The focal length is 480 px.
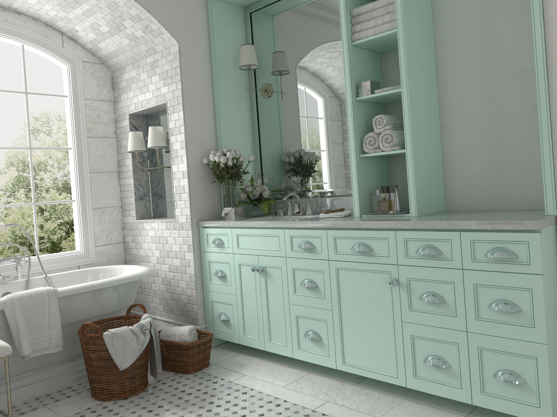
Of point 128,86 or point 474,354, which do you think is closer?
point 474,354

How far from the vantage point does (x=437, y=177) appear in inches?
134

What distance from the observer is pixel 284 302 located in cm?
365

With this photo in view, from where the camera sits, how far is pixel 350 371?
3.26 metres

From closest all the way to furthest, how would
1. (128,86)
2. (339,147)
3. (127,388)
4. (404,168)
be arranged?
1. (127,388)
2. (404,168)
3. (339,147)
4. (128,86)

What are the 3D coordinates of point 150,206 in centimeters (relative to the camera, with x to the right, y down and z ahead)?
(-134, 19, 505)

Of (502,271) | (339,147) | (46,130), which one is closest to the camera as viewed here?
(502,271)

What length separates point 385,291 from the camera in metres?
3.05

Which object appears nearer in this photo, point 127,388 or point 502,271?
point 502,271

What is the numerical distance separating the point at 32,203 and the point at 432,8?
384 cm

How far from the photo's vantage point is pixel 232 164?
428 cm

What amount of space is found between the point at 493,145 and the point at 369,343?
1565mm

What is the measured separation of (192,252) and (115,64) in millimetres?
2174

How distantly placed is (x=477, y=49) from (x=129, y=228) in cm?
367

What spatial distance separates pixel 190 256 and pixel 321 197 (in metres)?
1.28

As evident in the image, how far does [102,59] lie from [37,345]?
2921 millimetres

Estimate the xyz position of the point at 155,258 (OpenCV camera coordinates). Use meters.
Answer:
(-1.20, 0.69, 4.71)

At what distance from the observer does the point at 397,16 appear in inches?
126

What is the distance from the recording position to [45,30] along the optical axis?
4.63 m

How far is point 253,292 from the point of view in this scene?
3.89 metres

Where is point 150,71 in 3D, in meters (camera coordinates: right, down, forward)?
(-1.22, -1.12, 4.61)

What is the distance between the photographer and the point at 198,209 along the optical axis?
14.3ft

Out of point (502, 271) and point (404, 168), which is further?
point (404, 168)
